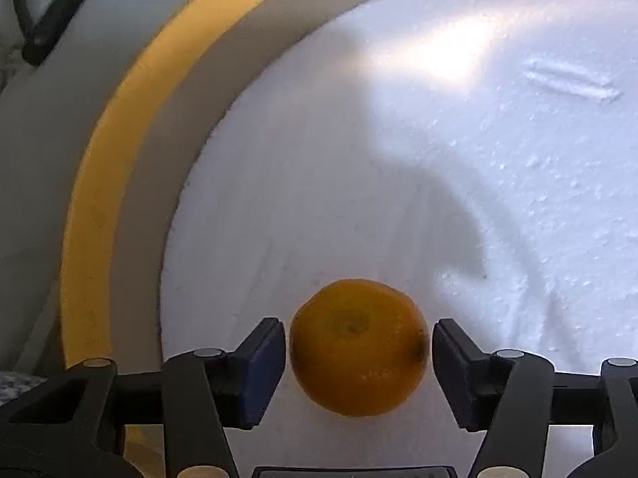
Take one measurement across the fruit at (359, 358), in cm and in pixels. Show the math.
Real size ~ 4.3 cm
Edge pixels: (359, 279), (359, 417)
Size in pixels = 417 - 279 = 138 px
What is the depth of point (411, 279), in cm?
21.1
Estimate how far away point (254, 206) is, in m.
0.242
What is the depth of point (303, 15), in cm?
28.1
